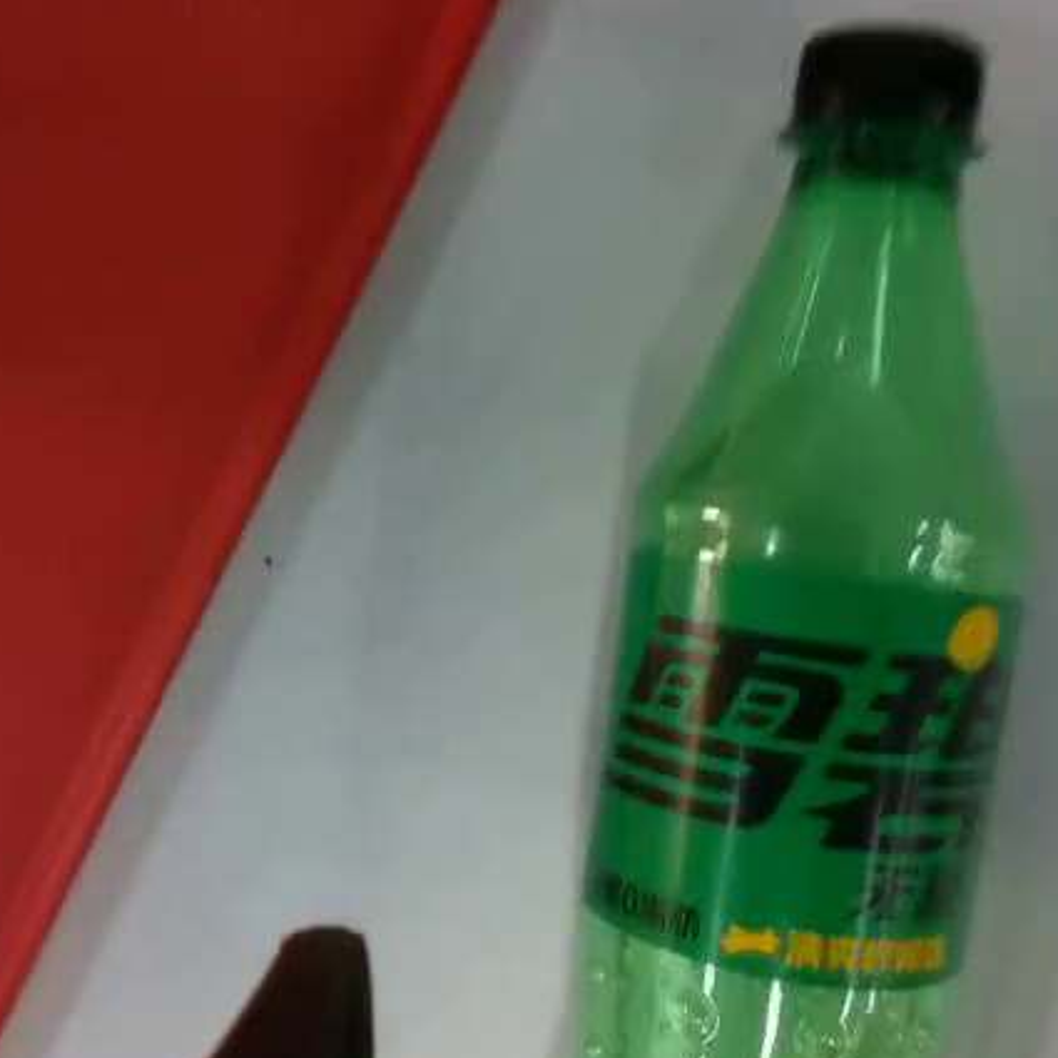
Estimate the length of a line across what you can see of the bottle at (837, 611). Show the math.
Real span ≈ 5.8 cm
Edges: (624, 583), (1014, 635)
Apparent span = √((1014 - 624)² + (635 - 583)²) = 393 px
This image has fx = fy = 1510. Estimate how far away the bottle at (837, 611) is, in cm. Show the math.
Distance = focal length × real span / apparent span = 1510 × 5.8 / 393 = 22.3 cm
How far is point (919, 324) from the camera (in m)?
0.224
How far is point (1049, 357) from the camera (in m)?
0.265
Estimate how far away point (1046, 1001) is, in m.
0.275
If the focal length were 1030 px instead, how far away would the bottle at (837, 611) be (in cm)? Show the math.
Distance = focal length × real span / apparent span = 1030 × 5.8 / 393 = 15.2 cm
